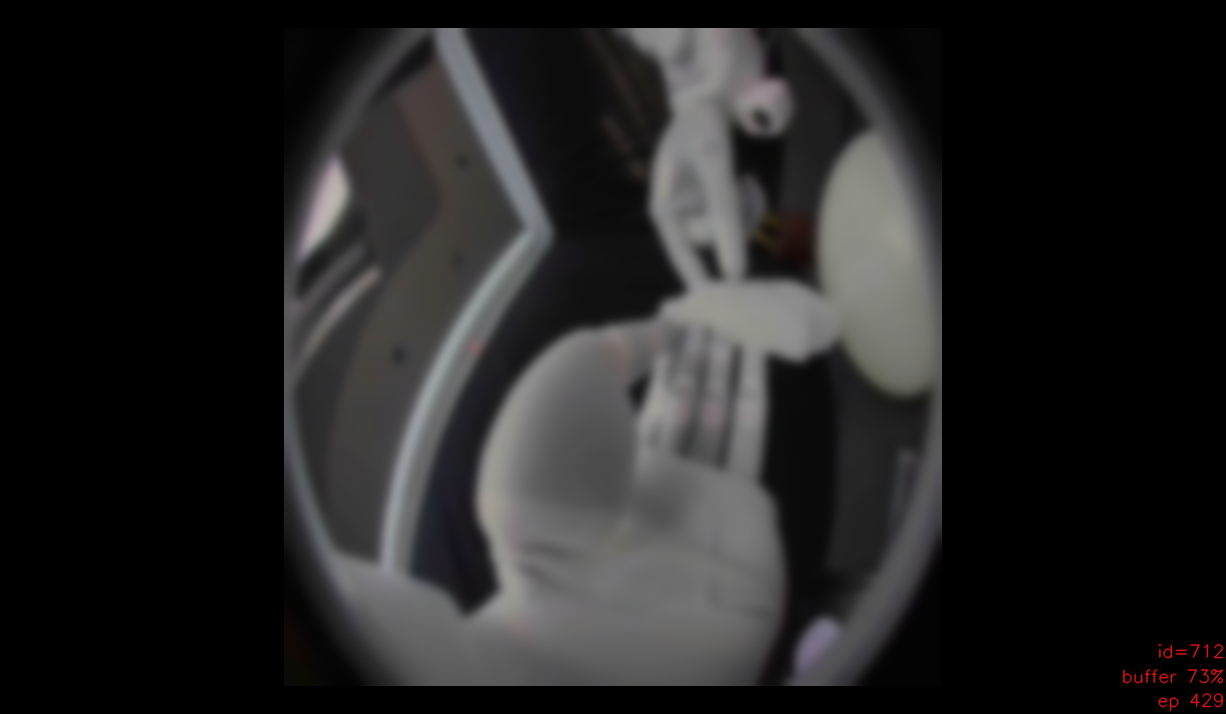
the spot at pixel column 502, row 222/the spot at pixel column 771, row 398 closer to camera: The spot at pixel column 771, row 398.
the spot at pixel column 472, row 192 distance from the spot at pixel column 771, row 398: 1.814 m.
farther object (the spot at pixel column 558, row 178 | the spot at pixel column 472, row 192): The spot at pixel column 558, row 178.
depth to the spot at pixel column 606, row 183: 1.048 m.
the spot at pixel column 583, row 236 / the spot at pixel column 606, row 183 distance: 0.373 m.
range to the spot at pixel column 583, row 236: 1.315 m.
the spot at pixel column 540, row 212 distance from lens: 1.308 m.
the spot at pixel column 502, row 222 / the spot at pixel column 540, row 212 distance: 0.338 m.
